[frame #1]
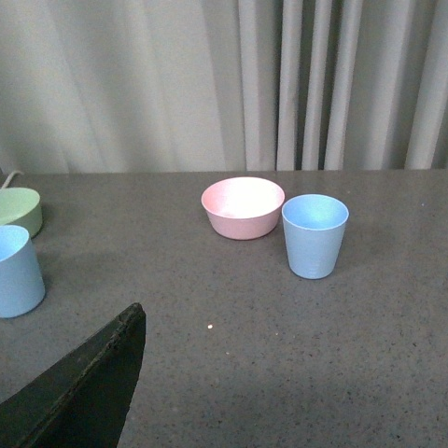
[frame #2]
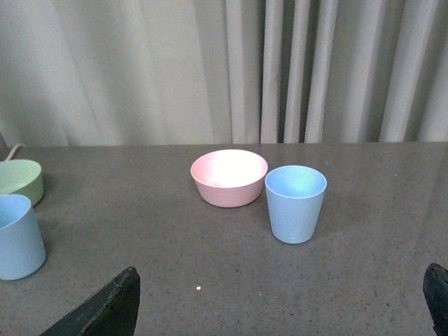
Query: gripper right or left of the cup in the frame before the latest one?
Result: left
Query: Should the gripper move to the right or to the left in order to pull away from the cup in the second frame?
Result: left
